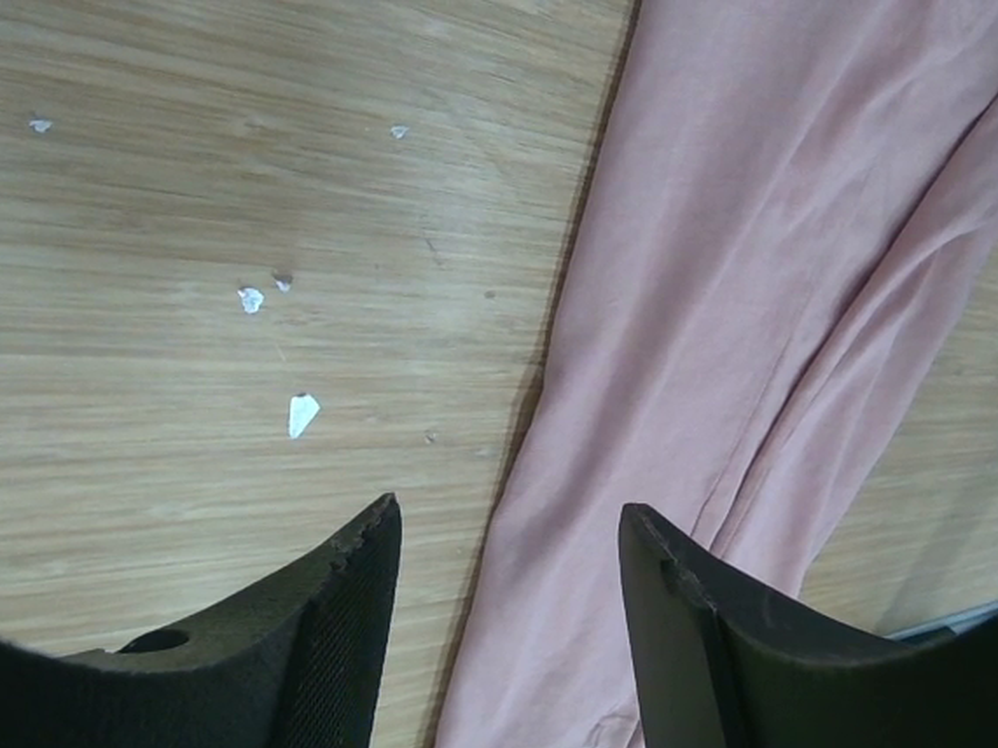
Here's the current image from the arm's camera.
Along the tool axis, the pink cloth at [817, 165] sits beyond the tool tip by 15.1 centimeters.
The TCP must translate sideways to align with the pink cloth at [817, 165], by 11.0 centimeters right.
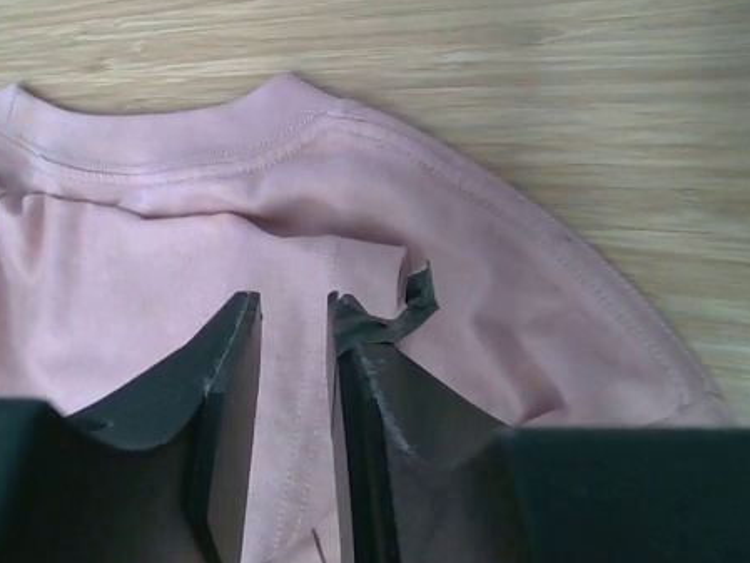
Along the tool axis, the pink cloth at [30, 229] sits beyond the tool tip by 8.4 centimeters.
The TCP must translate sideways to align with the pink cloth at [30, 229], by 10.6 centimeters left.
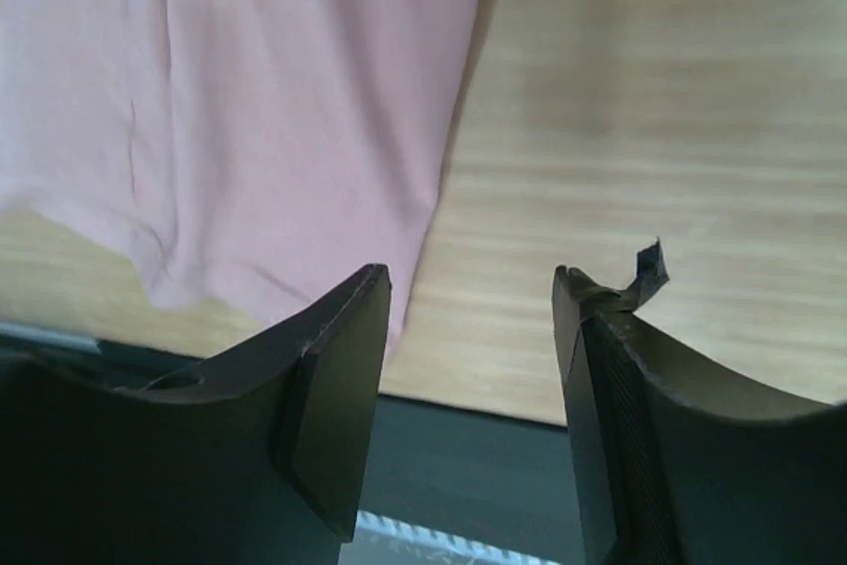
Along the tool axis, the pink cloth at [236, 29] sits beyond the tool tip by 9.0 centimeters.
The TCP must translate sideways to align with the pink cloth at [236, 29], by 7.9 centimeters left.
